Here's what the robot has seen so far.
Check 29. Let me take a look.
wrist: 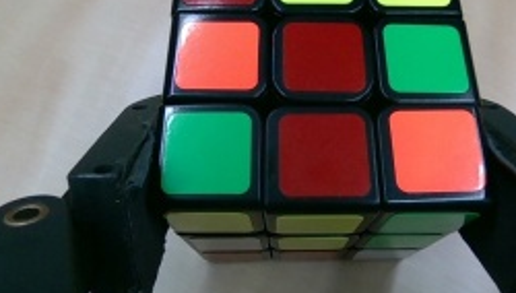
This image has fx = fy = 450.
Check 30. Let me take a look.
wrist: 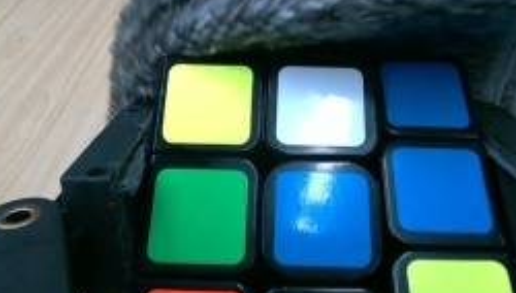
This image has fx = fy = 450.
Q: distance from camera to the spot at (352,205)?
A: 3.1 inches from the camera.
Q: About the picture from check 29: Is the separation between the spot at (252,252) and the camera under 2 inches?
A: Nope.
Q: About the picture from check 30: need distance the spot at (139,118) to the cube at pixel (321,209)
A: About 1.7 inches, straight-line.
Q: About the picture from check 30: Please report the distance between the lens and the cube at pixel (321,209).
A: 3.1 inches or so.
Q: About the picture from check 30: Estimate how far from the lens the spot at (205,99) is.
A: About 3.5 inches.
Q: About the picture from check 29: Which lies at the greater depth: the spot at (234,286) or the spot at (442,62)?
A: It would be the spot at (234,286).
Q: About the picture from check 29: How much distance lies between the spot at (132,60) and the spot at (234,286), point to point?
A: Roughly 3.2 inches.
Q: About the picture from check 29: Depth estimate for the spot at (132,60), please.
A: Somewhere near 6.0 inches.
